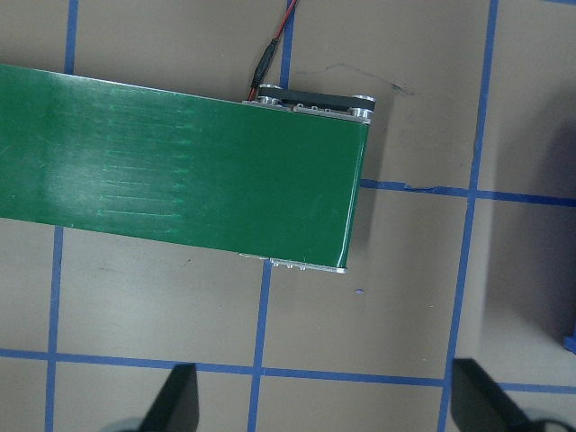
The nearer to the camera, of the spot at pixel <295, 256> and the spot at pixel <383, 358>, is the spot at pixel <295, 256>.
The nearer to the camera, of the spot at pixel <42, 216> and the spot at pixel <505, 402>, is the spot at pixel <505, 402>.
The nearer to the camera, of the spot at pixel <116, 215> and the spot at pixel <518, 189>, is the spot at pixel <116, 215>.
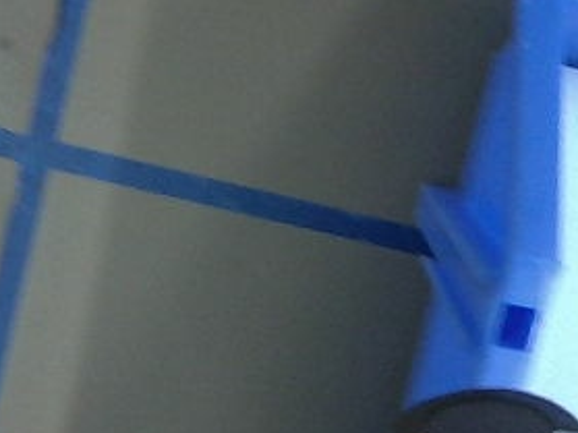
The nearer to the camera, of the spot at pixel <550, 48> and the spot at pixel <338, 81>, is the spot at pixel <550, 48>.
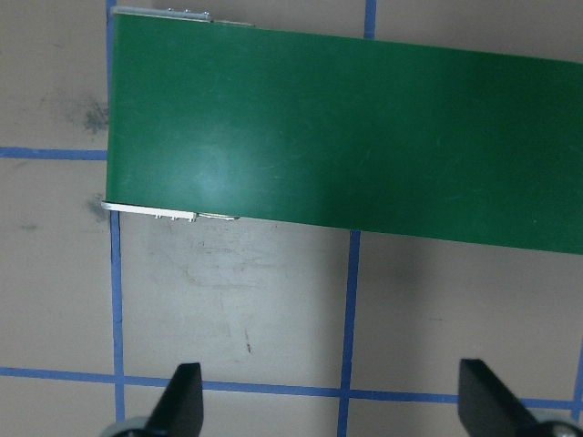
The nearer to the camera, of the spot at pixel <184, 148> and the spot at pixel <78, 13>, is the spot at pixel <184, 148>.
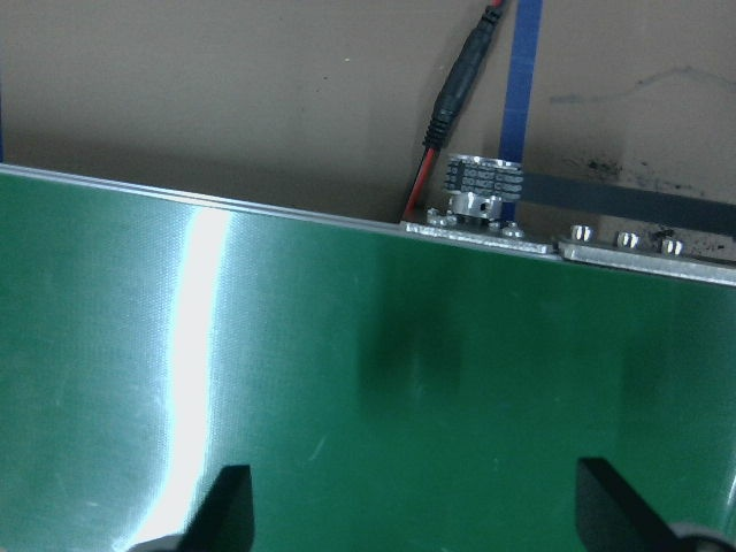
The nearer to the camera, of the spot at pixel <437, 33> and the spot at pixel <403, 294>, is the spot at pixel <403, 294>.
